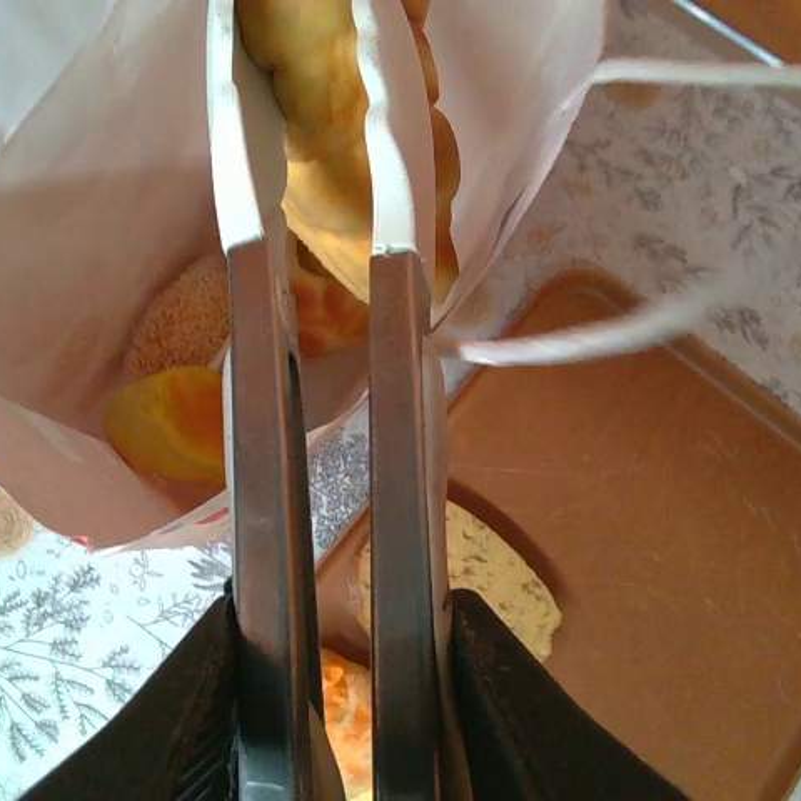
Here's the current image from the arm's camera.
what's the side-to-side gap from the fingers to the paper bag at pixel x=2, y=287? left 11.4 cm
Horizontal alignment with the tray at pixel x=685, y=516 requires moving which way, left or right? right
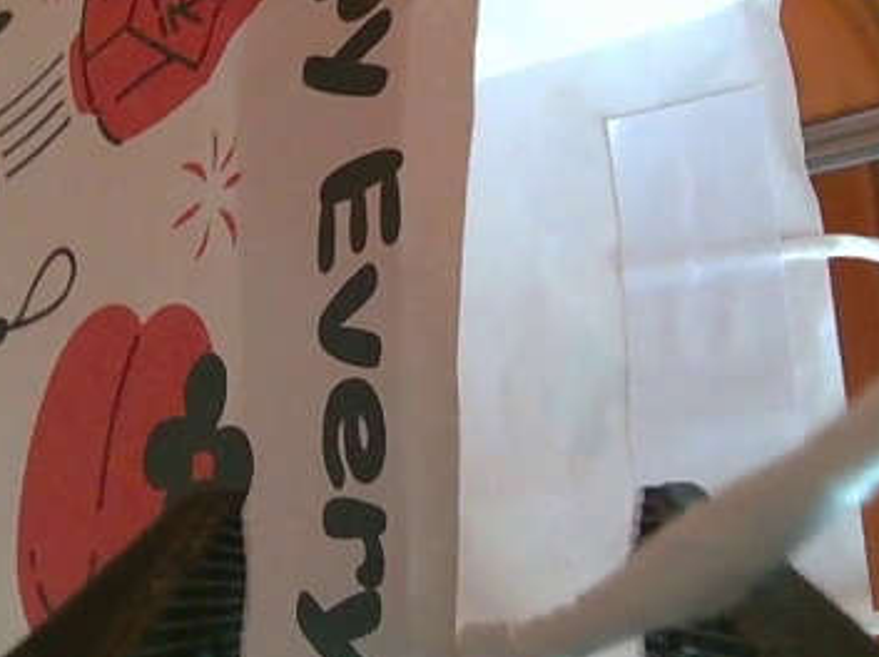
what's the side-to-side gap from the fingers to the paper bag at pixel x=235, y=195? left 2.9 cm
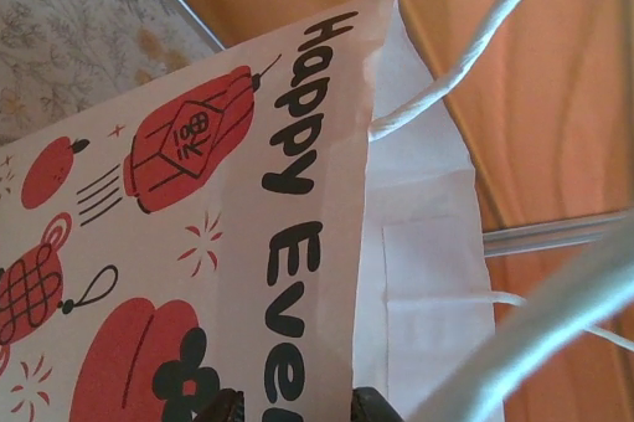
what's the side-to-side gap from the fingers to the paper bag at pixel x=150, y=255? left 4.3 cm
